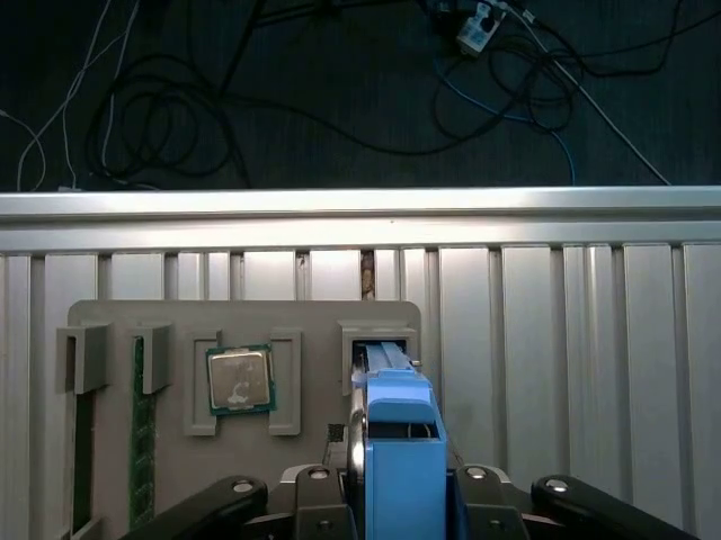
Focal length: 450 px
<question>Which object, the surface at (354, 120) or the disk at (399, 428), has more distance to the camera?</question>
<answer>the surface at (354, 120)</answer>
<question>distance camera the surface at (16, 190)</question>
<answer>~110.7 cm</answer>
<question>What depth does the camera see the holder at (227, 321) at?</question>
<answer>~25.9 cm</answer>
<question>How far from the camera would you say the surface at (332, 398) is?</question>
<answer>~26.2 cm</answer>
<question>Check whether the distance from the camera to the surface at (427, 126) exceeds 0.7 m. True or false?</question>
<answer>true</answer>
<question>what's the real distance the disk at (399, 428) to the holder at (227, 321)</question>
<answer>~16.5 cm</answer>
